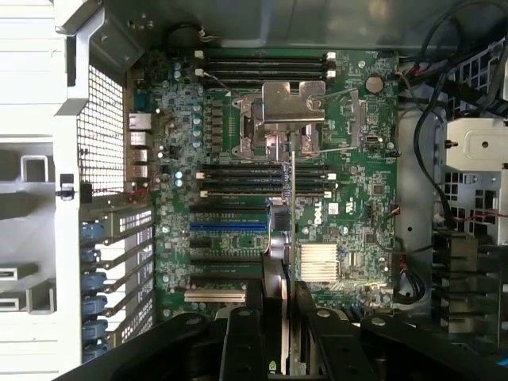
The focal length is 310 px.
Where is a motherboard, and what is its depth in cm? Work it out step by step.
Pixel: (259, 180)
Endpoints: (153, 186), (395, 174)
Span in pixels = √((395 - 153)² + (186 - 174)²) = 242 px
True span ≈ 28.2 cm
Depth = focal length × true span / span in pixels = 310 × 28.2 / 242 = 36.1 cm
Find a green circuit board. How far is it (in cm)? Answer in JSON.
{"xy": [337, 221], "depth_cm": 36.5}
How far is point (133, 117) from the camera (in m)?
0.331
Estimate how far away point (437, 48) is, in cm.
34.5
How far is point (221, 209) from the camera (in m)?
0.358
